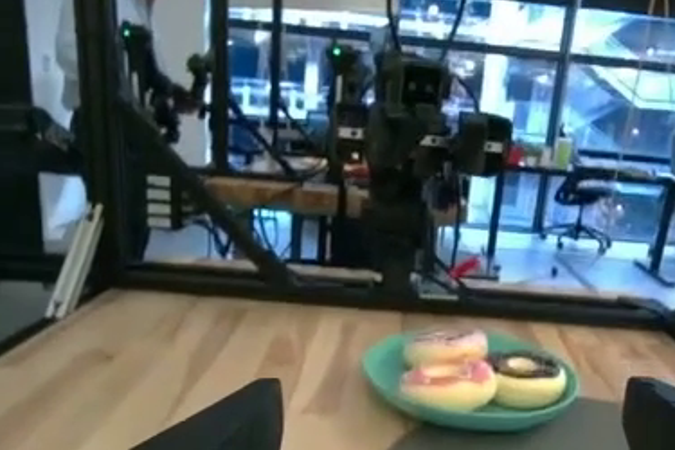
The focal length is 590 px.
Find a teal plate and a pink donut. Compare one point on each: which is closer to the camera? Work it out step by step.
Teal plate: at (490, 420), depth ≈ 45.8 cm
Pink donut: at (441, 346), depth ≈ 55.0 cm
Comparison: 45.8 < 55.0
Answer: teal plate
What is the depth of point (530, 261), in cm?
417.2
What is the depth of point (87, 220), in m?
0.697
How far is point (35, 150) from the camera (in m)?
0.723
